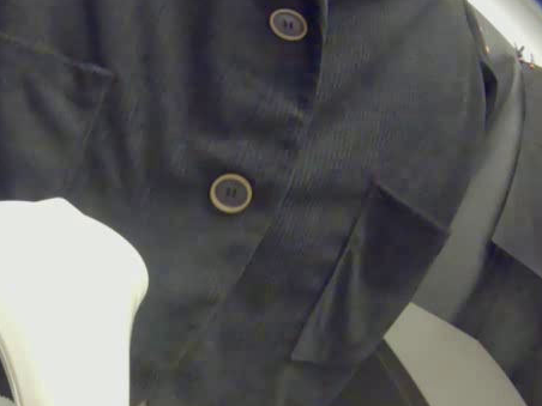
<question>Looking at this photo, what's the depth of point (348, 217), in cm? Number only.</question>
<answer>23.2</answer>
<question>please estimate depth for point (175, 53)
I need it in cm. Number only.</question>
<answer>17.7</answer>
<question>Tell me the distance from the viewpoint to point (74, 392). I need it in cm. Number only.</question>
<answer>9.5</answer>
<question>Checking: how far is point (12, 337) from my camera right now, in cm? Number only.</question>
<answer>9.8</answer>
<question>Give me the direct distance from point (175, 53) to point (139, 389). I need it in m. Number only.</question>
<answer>0.214</answer>
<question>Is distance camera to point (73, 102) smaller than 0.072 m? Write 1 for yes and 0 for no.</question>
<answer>0</answer>
